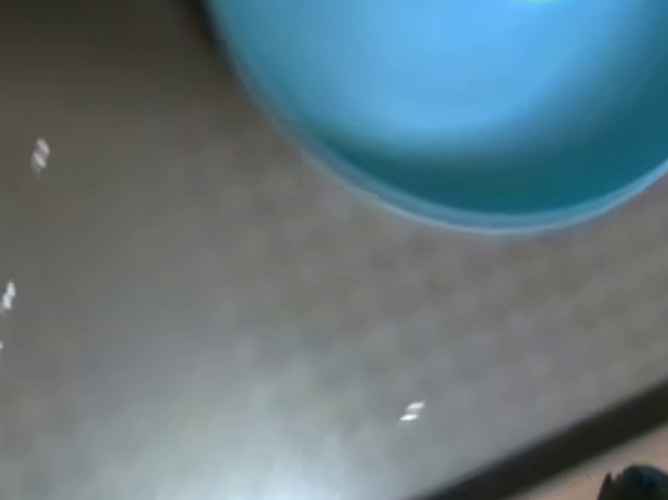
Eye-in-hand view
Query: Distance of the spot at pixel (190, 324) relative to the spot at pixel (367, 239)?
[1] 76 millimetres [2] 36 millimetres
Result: 1
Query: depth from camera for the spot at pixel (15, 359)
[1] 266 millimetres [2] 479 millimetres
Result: 1
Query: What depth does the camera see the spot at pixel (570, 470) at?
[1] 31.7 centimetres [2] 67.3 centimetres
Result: 1
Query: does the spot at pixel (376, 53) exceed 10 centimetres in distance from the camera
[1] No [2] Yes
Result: 2
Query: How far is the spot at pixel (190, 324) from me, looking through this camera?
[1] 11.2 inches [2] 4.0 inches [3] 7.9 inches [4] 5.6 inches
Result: 1
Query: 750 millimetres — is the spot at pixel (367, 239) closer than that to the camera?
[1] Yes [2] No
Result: 1
